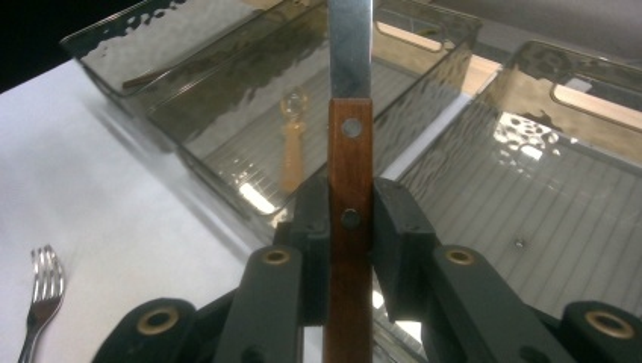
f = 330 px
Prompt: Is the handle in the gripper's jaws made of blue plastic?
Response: No, it's brown wood.

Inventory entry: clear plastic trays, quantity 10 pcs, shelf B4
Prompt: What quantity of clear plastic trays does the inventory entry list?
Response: 10 pcs

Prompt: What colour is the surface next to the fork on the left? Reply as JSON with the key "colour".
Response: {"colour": "white"}

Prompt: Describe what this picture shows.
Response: A black gripper holds a metal tool by its riveted wooden handle above see-through plastic trays, with a fork lying on the table to the left.

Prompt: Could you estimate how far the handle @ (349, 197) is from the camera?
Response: approximately 8.6 centimetres

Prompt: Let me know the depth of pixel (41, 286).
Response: approximately 26.5 centimetres

